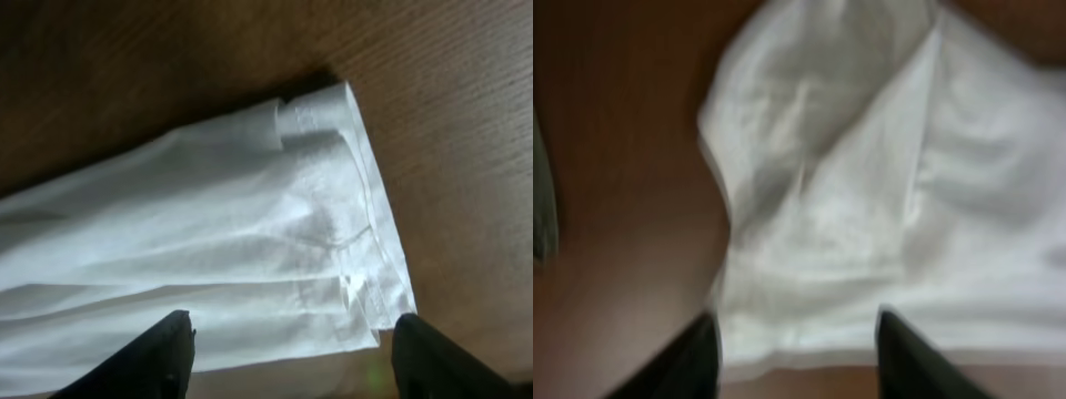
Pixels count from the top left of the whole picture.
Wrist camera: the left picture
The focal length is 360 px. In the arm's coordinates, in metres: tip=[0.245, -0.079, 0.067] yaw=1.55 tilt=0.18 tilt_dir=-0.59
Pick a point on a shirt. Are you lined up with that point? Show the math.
Shirt: pixel (219, 234)
Spot straight below the gripper: (306, 206)
Gap right in the picture ≈ -0.038 m
Gap up in the picture ≈ -0.018 m
Picture right, in the arm's axes = (cos(yaw), sin(yaw)) = (cos(1.55), sin(1.55)) = (0.021, 1.000)
Picture up, in the arm's axes = (-sin(yaw), cos(yaw)) = (-1.000, 0.021)
Move = gap right × picture right + gap up × picture up = -0.038 × (0.021, 1.000) + (-0.018) × (-1.000, 0.021) = (0.017, -0.038) m
Goal = tip + move = (0.245, -0.079) + (0.017, -0.038) = (0.262, -0.117) m
Length of the move = √(0.017² + (-0.038)²) = 0.042 m
Lined up (within 0.02 m)? 0.042 ≥ 0.02, so no
